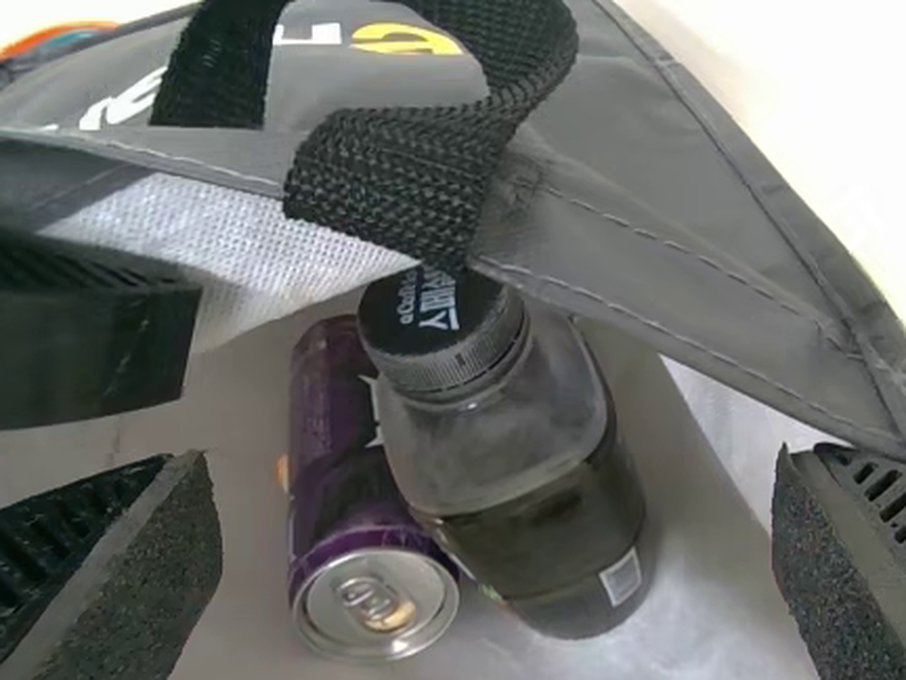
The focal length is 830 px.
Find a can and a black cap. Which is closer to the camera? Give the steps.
Can: at (370, 578), depth ≈ 26.9 cm
Black cap: at (445, 334), depth ≈ 19.8 cm
Depths: 19.8 < 26.9
Closer to the camera: black cap
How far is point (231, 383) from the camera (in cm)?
38.7
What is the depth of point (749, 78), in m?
0.426
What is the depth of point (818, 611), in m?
0.098
